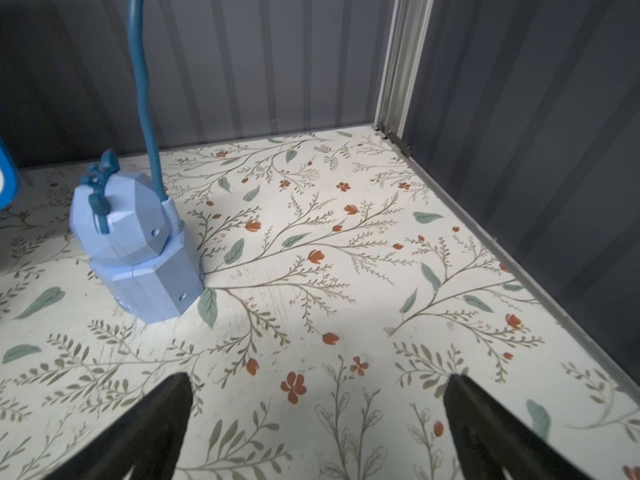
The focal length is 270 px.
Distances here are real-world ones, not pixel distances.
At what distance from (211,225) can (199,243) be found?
0.024 metres

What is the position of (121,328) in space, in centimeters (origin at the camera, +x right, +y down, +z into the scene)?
(-14.7, 6.1, 20.2)

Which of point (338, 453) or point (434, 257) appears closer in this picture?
point (338, 453)

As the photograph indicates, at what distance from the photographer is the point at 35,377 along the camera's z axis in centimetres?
17.8

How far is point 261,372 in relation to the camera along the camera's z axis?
0.602 feet

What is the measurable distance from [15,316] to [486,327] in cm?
36.1

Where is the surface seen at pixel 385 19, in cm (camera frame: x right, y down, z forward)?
(9.6, -30.2, 38.9)

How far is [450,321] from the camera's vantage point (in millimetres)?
213

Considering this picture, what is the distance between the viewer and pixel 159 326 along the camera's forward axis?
0.203 meters

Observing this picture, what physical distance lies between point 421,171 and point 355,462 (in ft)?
1.054

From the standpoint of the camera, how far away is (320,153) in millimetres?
389

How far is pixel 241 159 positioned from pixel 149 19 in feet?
0.577

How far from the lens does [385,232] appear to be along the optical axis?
280 millimetres

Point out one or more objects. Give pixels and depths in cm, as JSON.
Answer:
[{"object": "flowered table", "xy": [363, 270], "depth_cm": 24.5}]

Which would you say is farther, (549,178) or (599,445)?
(549,178)

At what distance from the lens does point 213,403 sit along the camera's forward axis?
170 millimetres

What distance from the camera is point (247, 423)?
0.163m

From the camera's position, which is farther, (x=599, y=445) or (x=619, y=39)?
(x=619, y=39)
